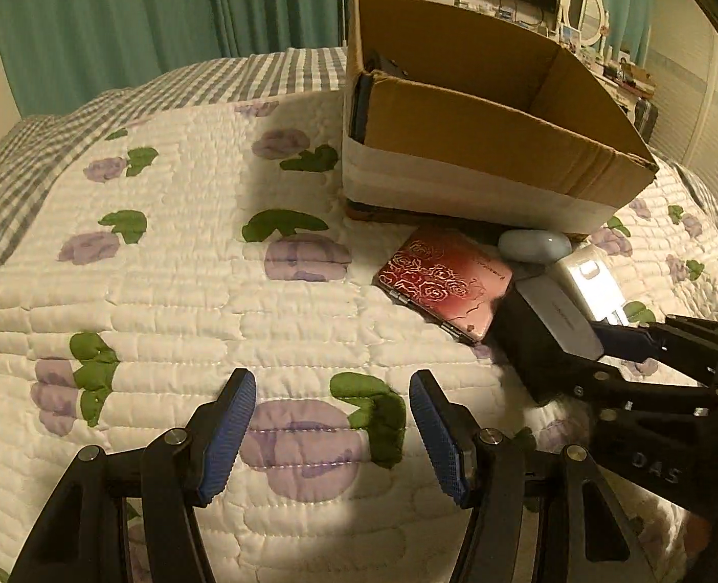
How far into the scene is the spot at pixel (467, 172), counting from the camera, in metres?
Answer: Close to 0.157 metres.
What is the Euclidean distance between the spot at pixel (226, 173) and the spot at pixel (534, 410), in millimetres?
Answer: Somewhere around 259 millimetres.
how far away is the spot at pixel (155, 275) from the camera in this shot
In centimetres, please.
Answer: Somewhere near 14.5 centimetres.
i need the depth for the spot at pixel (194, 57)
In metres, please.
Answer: It's about 1.208 metres away.
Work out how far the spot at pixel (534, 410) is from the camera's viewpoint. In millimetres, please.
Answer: About 147 millimetres.
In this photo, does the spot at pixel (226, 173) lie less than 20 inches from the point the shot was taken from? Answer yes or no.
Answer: Yes
